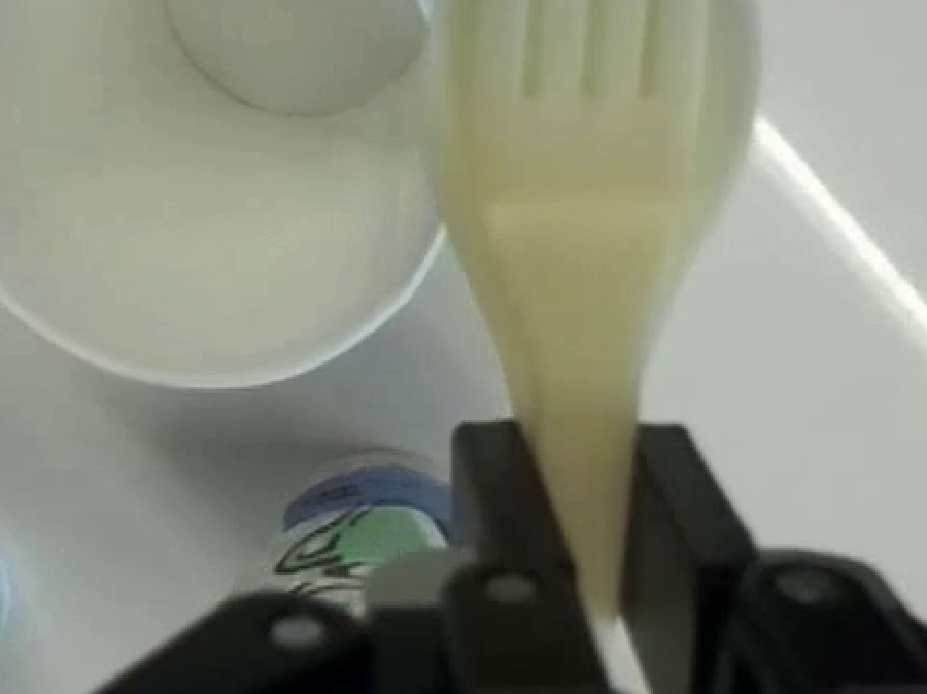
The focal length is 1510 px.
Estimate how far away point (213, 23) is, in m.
0.330
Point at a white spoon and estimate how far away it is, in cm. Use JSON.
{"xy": [468, 52], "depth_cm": 18.4}
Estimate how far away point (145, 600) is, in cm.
41.1
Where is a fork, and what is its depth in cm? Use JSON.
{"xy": [588, 149], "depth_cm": 17.9}
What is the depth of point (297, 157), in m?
0.319
